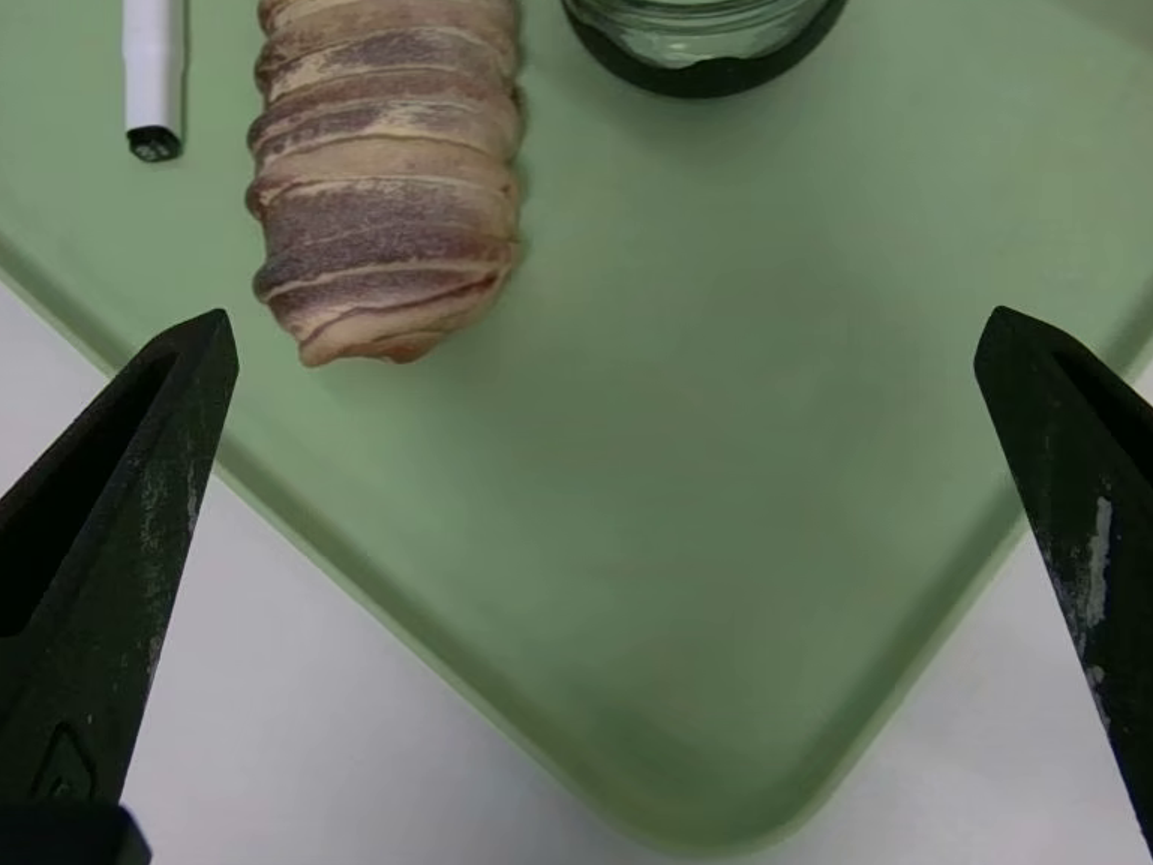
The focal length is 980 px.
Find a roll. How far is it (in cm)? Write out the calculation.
Position in the image: (387, 93)
Opposite edges: (263, 101), (521, 101)
Size in pixels = 521 - 263 = 258 px
Physical size: about 6.4 cm
Distance from the camera = focal length * physical size / size in pixels = 980 * 6.4 / 258 = 24.3 cm
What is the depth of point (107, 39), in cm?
30.3
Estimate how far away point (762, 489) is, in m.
0.235
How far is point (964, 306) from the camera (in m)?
0.235
